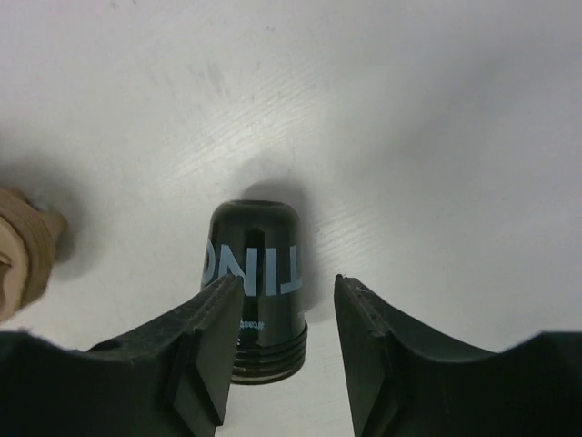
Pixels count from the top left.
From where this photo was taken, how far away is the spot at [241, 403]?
37.8 centimetres.
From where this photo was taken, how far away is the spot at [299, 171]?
28.4 centimetres.
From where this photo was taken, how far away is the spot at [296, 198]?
29.2 centimetres.
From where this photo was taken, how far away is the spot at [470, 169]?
26.2 centimetres.
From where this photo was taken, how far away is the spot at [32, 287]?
29.1 centimetres.
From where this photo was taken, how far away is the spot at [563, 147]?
24.8 centimetres.
